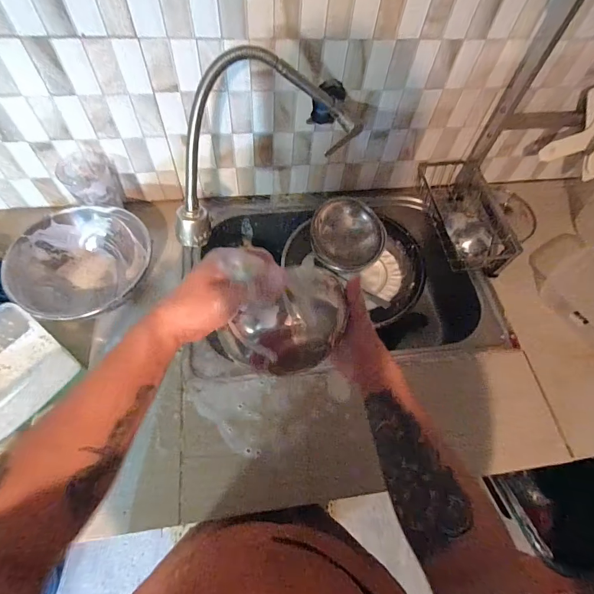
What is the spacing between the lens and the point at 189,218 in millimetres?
482

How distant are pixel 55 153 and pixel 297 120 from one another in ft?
1.39

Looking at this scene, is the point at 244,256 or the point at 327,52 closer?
the point at 244,256

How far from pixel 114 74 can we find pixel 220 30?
167 mm

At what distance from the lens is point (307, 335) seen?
37.3 centimetres

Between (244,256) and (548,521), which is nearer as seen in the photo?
(244,256)

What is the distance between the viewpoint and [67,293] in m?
0.61

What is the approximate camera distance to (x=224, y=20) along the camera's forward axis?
1.540 ft

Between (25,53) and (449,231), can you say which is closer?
(25,53)

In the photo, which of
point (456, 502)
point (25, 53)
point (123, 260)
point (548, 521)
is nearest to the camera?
point (456, 502)

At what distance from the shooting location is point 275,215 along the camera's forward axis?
77.1 centimetres

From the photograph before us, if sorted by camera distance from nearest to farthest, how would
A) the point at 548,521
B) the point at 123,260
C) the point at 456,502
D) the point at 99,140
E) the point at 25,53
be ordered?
the point at 456,502, the point at 25,53, the point at 99,140, the point at 123,260, the point at 548,521

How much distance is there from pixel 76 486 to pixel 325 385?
1.207 ft

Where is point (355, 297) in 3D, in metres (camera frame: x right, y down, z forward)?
(0.065, 0.000, 0.387)

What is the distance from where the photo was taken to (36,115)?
0.53 meters

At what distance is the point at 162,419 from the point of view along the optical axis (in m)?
0.53

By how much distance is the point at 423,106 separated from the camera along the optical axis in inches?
24.35

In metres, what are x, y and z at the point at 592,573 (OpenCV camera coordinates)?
(0.950, 0.887, 1.108)

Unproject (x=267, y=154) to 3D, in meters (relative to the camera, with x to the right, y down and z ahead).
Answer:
(-0.056, -0.273, 0.660)

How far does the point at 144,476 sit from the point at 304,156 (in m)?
0.61

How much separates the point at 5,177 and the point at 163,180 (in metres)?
0.27

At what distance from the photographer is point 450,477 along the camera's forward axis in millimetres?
333

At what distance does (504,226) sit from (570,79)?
273mm
